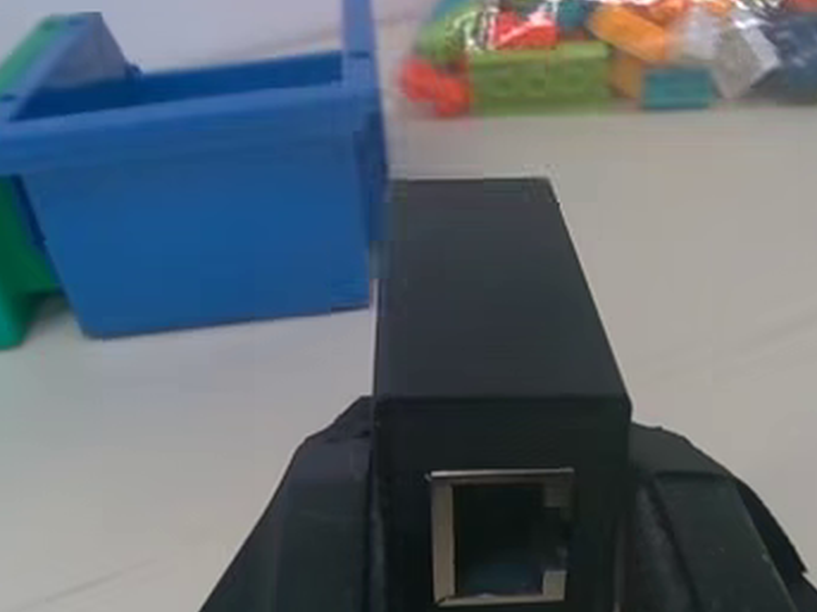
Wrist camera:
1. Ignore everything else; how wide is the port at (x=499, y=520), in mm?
About 11 mm.
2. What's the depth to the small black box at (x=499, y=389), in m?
Roughly 0.075 m from the viewpoint.
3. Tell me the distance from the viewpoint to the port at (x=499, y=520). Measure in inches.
Somewhere near 3.0 in.
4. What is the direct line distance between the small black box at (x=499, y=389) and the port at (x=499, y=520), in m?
Looks like 0.011 m.
